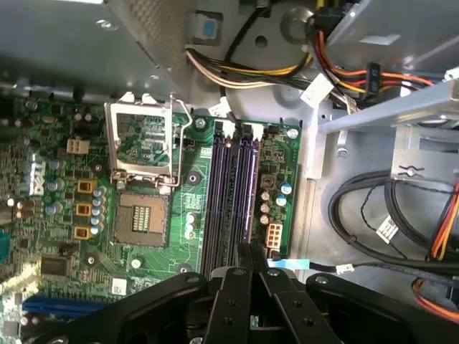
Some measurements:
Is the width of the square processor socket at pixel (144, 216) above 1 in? yep
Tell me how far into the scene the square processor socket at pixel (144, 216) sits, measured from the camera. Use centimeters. 22.4 cm.
